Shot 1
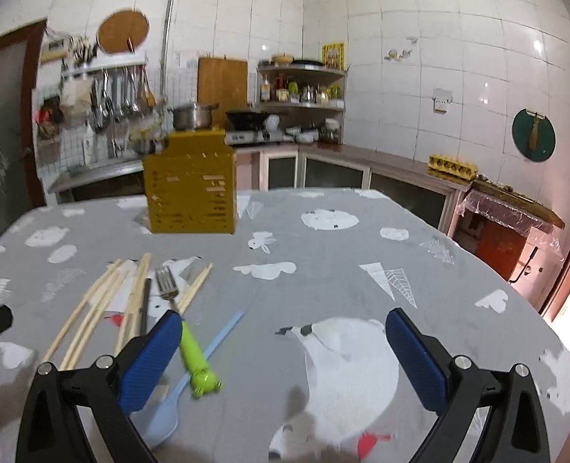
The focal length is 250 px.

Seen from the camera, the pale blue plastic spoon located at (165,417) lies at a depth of 126 mm.
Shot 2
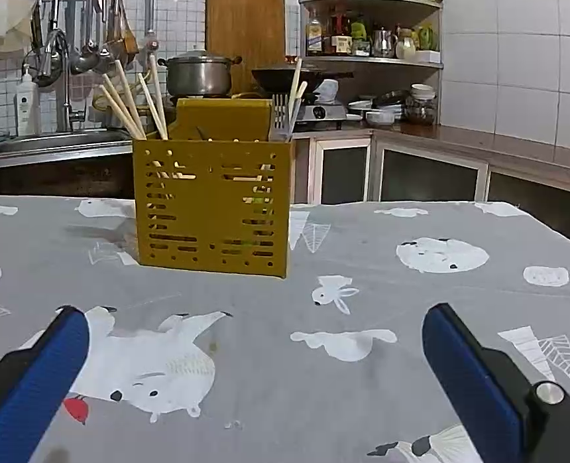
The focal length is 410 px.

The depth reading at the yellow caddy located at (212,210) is 381 mm.
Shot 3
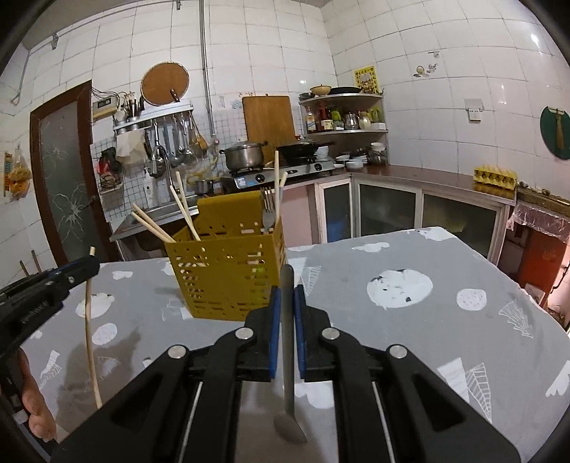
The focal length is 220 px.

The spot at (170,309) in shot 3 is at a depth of 321 mm.
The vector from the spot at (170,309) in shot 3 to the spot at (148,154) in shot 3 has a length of 1348 mm.
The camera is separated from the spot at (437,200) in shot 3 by 981 mm.
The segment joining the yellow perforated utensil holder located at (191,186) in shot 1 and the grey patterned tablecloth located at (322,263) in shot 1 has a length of 230 mm.
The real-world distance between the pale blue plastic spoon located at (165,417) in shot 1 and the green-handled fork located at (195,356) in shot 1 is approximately 59 mm.
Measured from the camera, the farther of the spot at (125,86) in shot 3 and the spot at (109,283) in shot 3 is the spot at (125,86) in shot 3.
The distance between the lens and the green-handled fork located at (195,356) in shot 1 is 170 mm.
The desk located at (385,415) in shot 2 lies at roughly 221 mm from the camera.
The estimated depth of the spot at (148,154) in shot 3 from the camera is 1221 mm.
